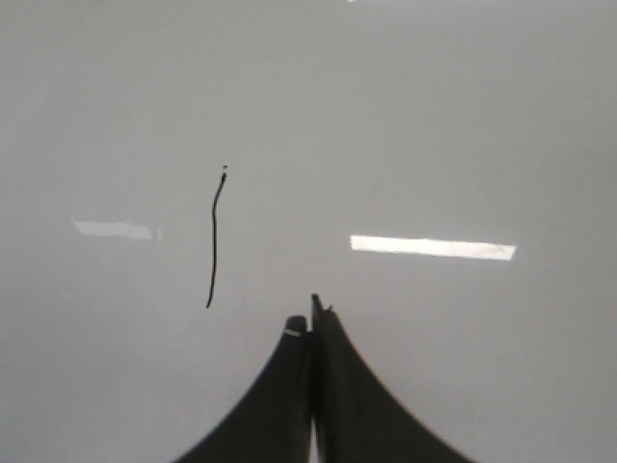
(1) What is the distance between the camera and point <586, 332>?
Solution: 14.2 in
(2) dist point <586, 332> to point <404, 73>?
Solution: 9.8 in
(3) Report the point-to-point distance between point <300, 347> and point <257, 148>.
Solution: 13.4 in
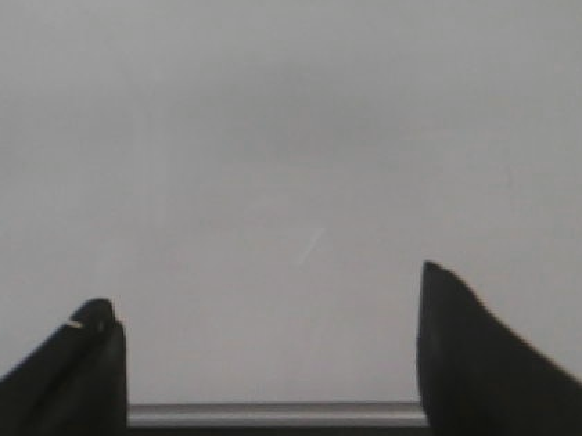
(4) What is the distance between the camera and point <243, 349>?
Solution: 17.0 in
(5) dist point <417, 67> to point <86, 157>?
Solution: 7.3 in
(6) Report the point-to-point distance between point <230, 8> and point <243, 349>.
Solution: 8.3 in
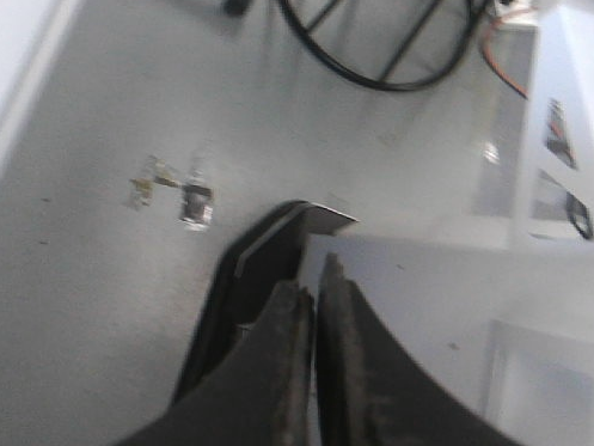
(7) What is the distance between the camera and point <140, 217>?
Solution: 37.9 in
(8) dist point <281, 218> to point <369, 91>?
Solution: 13.5 in
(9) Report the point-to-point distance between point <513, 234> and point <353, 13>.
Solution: 29.6 in
